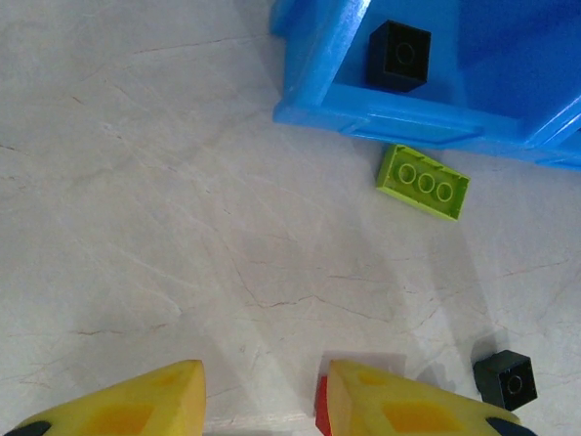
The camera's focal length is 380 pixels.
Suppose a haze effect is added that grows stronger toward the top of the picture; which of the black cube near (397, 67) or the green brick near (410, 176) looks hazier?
The black cube
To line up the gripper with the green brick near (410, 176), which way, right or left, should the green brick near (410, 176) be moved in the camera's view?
Left
